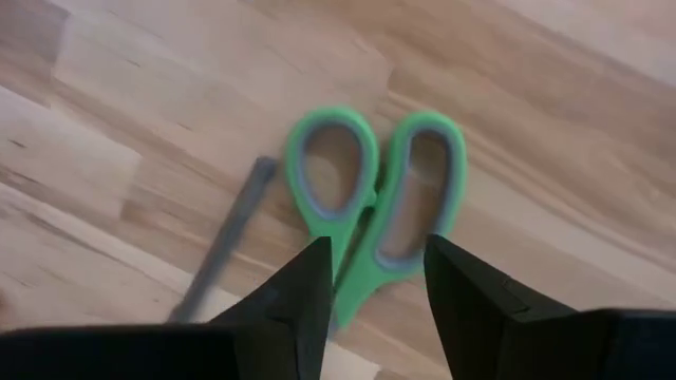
Operator: Suppose a hand passes sideways just in front of the lens, blocking the grey pen @ column 225, row 242 later than the green-handled scissors @ column 372, row 201. From which side, left or right, did it enter?
Robot: right
Operator: After a quarter turn clockwise, is the grey pen @ column 225, row 242 above or below the green-handled scissors @ column 372, row 201?
Robot: above
